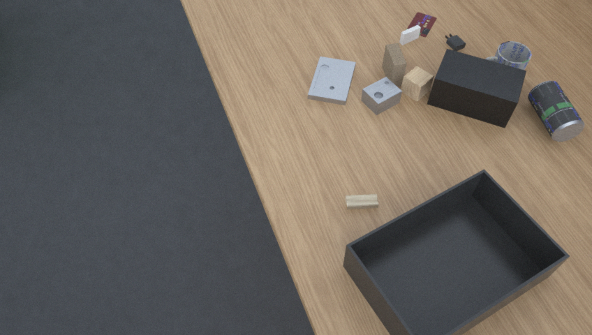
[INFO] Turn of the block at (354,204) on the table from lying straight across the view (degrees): 3
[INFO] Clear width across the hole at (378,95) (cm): 2
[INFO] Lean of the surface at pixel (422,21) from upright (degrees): 90
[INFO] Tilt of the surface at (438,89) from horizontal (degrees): 90
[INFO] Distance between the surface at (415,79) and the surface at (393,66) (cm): 6
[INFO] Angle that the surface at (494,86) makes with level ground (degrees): 0
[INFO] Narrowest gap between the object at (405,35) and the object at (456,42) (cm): 6
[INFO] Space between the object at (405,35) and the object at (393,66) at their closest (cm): 8
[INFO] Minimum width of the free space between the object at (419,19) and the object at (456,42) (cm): 4
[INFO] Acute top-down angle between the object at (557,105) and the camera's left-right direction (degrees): 80
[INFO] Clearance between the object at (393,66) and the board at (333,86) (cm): 6
